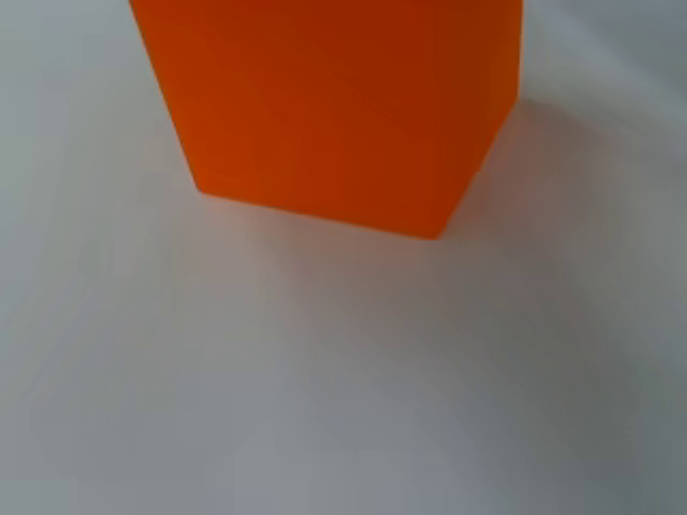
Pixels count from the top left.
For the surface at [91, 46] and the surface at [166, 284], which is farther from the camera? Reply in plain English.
The surface at [91, 46].
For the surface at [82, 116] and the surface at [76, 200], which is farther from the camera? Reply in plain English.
The surface at [82, 116].
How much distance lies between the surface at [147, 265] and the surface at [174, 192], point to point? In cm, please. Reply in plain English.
My estimate is 5.9 centimetres.
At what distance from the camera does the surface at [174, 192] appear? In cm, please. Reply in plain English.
I'd estimate 36.5 centimetres.
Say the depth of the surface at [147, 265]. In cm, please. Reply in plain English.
Around 32.2 centimetres.
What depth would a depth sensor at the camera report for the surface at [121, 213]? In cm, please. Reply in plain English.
35.5 centimetres from the camera.
